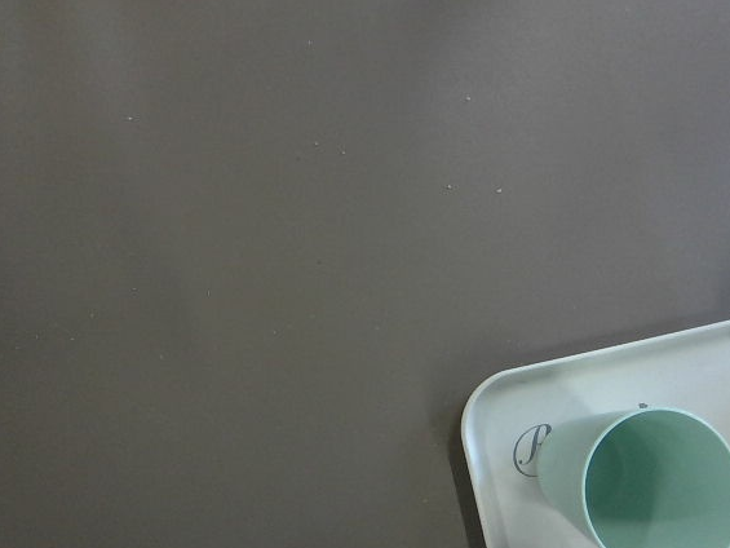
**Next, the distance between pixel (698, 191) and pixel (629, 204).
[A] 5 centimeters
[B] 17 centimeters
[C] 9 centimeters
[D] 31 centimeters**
[A] 5 centimeters

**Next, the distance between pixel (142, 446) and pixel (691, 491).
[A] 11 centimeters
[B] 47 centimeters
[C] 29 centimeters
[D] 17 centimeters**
[C] 29 centimeters

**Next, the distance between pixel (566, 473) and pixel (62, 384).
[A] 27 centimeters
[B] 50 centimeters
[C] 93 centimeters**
[A] 27 centimeters

